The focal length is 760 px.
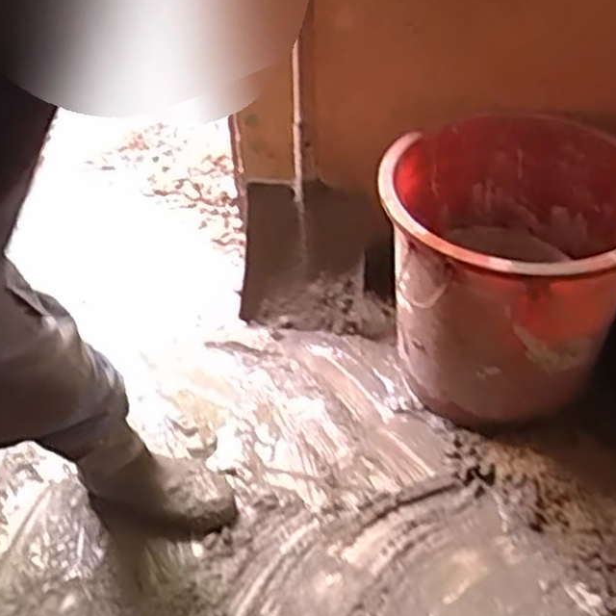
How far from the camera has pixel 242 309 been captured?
4.837 feet

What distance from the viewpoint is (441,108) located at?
1.23 meters

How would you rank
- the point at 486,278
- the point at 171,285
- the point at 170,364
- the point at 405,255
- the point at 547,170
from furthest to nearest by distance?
the point at 171,285, the point at 170,364, the point at 547,170, the point at 405,255, the point at 486,278

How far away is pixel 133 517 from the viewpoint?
1.16 meters

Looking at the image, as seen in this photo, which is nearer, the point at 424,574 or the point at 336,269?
the point at 424,574

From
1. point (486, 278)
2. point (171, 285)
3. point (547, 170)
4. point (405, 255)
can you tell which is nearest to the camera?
point (486, 278)

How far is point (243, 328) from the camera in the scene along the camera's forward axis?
4.758 feet

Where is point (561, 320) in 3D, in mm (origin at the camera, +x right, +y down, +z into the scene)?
(354, 18, 1050)

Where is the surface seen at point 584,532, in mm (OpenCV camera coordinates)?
(397, 322, 1082)

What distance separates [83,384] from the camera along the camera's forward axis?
79.7 centimetres

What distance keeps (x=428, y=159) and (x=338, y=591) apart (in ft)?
2.21

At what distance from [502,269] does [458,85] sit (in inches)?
16.81

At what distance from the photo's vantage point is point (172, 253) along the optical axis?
164.2cm

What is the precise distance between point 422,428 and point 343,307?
28.6 centimetres

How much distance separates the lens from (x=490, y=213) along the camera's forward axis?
1.32m

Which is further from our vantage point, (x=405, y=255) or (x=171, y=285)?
(x=171, y=285)

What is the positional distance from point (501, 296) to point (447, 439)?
1.027ft

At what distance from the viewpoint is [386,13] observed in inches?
47.26

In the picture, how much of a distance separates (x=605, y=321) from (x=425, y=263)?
0.945 ft

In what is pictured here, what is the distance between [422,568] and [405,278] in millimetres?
414

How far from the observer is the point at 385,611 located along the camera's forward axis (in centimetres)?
104.6

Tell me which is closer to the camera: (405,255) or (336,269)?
(405,255)

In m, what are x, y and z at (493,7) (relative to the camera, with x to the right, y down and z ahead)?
(0.300, -0.487, 1.217)
